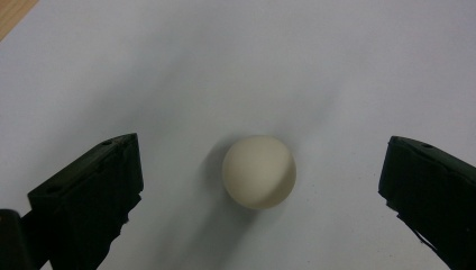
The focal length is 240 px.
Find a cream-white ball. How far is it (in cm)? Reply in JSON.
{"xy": [258, 171], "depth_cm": 11.6}
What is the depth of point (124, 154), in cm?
7.8
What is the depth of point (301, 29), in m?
0.17
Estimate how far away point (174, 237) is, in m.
0.14
